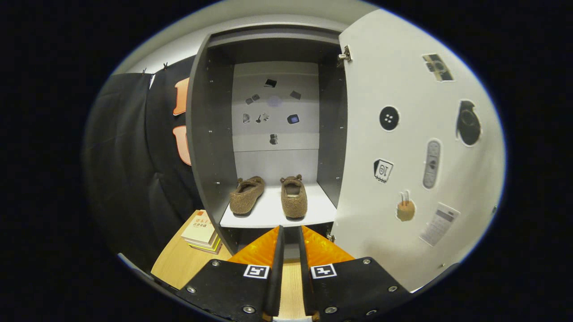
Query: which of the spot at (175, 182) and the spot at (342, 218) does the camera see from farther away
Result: the spot at (175, 182)
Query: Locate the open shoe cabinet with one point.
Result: (210, 147)
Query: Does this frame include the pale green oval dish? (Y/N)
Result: N
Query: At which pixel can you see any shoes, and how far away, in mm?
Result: (293, 197), 397 mm
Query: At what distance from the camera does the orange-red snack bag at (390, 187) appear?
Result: no orange-red snack bag visible
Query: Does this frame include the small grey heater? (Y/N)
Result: N
